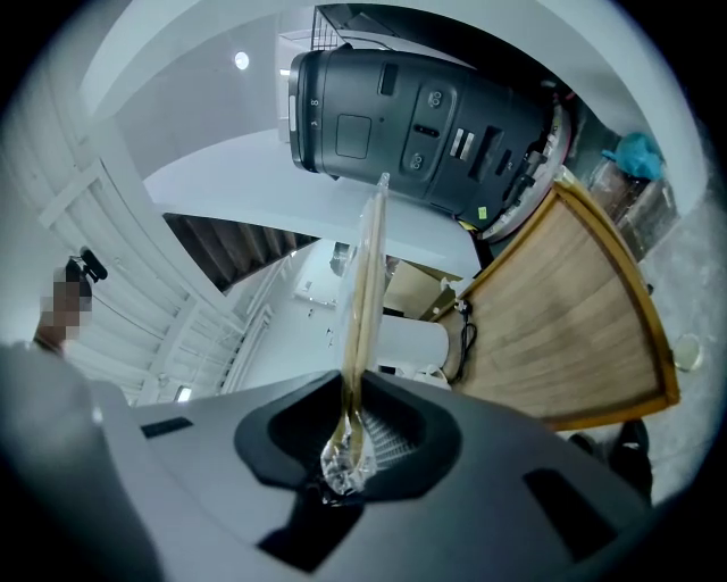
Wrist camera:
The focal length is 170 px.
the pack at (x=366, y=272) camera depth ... 12.1 centimetres
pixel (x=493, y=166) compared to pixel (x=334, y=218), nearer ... pixel (x=493, y=166)
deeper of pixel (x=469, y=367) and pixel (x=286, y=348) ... pixel (x=286, y=348)
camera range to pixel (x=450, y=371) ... 37.6 centimetres
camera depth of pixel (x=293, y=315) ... 363.5 centimetres
